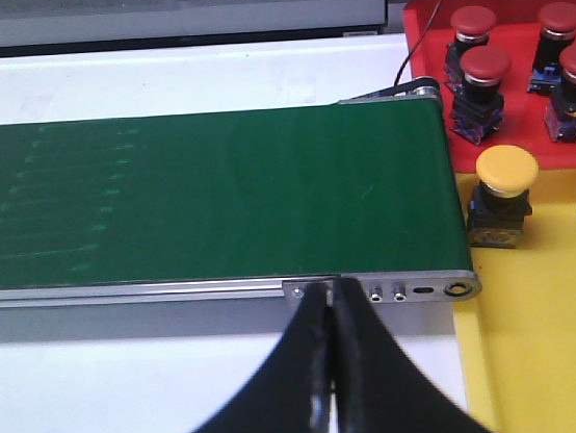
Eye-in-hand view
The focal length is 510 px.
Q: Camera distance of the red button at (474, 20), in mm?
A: 432 mm
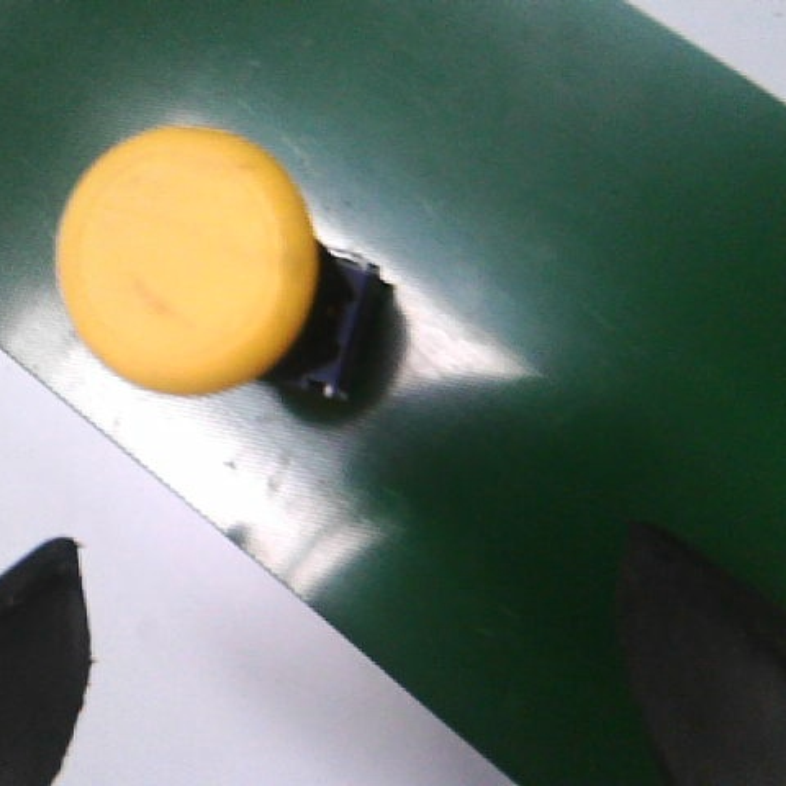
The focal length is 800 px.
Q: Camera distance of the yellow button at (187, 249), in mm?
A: 108 mm
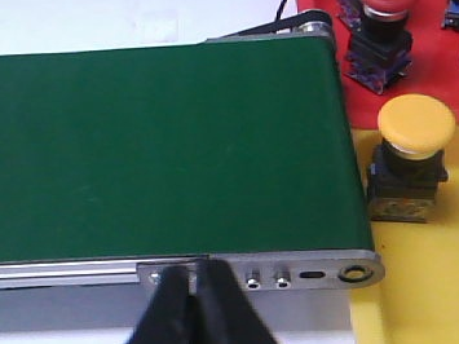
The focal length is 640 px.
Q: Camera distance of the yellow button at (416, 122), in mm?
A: 323 mm
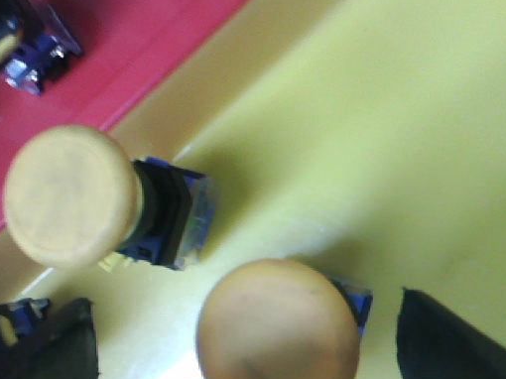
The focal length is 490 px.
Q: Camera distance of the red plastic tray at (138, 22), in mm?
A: 215 mm
